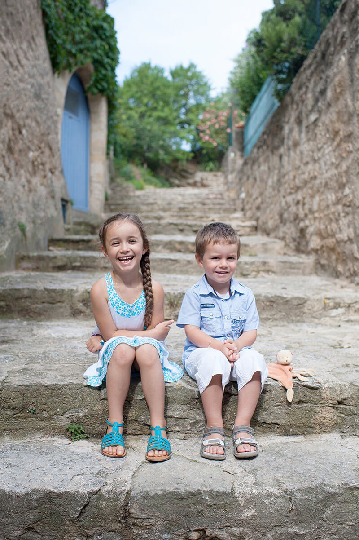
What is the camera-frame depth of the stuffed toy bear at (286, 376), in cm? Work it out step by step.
Edge pixels: (276, 353), (308, 381)
Actual size across the view ≈ 18.8 cm
Size in pixels = sqrt((308 - 276)^2 + (381 - 353)^2) = 43 px
Focal length ≈ 380 px
Distance from the camera = focal length * actual size / size in pixels = 380 * 18.8 / 43 = 166.1 cm
